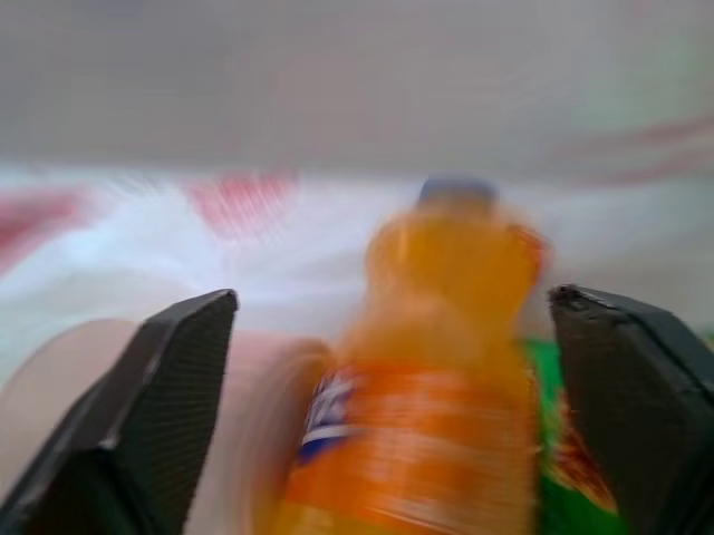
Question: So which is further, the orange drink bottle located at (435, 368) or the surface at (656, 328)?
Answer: The orange drink bottle located at (435, 368)

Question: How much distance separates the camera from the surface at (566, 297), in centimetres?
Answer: 9.4 cm

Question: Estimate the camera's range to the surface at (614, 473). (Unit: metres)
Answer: 0.071 m

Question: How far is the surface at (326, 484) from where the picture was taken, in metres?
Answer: 0.103 m

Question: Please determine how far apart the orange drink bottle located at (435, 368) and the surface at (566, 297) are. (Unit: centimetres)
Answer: 3.7 cm

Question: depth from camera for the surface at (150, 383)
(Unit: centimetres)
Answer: 6.4 cm

